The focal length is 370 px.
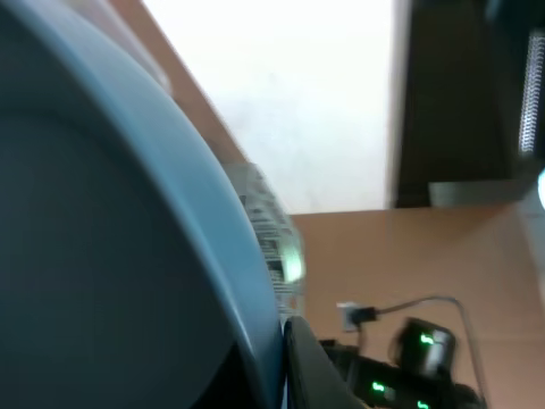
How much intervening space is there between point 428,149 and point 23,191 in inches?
36.84

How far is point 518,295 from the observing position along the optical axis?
1027 millimetres

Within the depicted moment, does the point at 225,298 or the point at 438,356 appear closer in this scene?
the point at 225,298

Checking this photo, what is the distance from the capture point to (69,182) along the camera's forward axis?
4.54 inches

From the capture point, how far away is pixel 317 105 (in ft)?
2.454

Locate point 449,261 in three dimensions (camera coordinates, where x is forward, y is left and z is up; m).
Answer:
(1.111, -0.537, -0.174)

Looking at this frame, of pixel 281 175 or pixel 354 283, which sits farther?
pixel 354 283

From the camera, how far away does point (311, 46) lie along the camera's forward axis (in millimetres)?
607

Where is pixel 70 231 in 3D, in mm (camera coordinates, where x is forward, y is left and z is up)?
(121, 66, -9)

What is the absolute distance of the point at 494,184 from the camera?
1115mm

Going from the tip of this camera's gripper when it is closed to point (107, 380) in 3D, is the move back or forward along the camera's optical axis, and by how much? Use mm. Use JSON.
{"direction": "forward", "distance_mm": 34}

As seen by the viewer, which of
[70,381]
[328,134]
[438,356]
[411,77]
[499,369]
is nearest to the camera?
[70,381]

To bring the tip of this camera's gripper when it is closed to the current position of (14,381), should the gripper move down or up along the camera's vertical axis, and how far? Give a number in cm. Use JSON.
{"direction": "down", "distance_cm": 3.6}

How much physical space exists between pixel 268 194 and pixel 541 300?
0.842 m

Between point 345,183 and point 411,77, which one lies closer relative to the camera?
point 411,77

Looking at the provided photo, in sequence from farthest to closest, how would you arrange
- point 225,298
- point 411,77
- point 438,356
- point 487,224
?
point 487,224, point 411,77, point 438,356, point 225,298

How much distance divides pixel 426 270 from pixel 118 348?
1134 millimetres

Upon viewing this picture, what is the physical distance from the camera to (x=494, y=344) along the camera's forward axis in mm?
1000

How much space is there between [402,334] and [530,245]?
0.819 metres

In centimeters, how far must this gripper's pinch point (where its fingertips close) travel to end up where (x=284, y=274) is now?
79.3

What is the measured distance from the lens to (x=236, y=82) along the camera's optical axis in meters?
0.688

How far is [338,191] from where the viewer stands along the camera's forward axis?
1.130 meters

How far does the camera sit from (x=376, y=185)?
1.087 meters

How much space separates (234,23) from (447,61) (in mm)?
391

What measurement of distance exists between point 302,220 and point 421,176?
429 mm

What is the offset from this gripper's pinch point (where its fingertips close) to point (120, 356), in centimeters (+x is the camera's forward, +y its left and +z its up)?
(2.9, 5.1, -1.7)

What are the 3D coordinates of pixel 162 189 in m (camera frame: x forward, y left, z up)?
(0.060, 0.018, 0.002)
